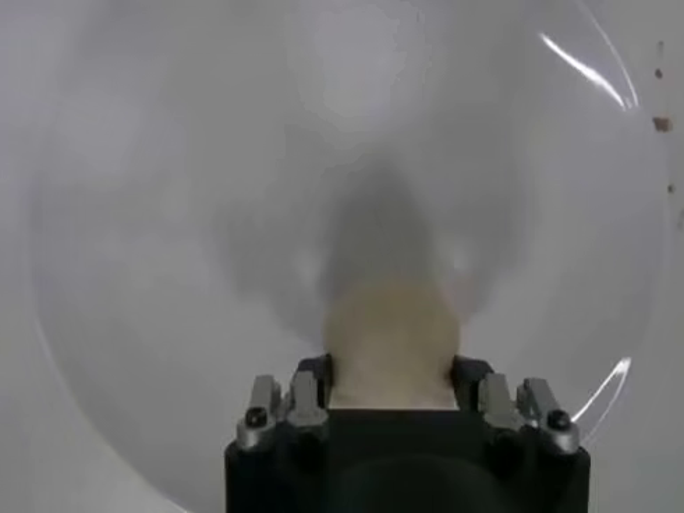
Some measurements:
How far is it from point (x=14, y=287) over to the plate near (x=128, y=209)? The 3D distance between point (x=14, y=287) and the plate near (x=128, y=209) comes to 0.069 m.
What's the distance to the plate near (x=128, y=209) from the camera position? The z-distance from the camera to the plate near (x=128, y=209) is 0.225 m.
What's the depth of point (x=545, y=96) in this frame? The range from the camera to point (x=545, y=96) is 0.242 m.
